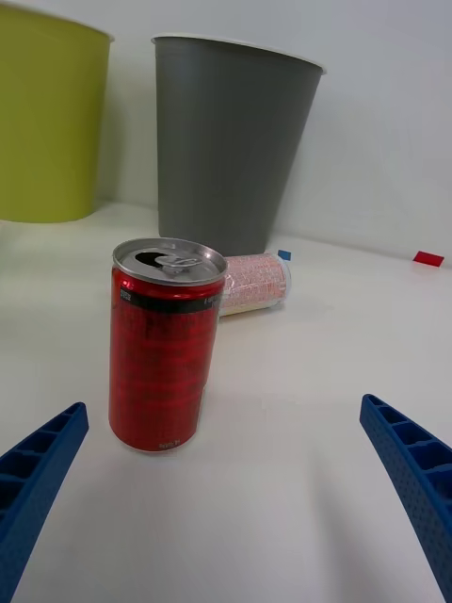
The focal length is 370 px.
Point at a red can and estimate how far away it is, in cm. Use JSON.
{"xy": [164, 343], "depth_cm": 16.0}
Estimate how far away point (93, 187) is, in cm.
54.0
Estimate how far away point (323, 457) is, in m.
0.217
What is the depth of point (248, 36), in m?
0.502
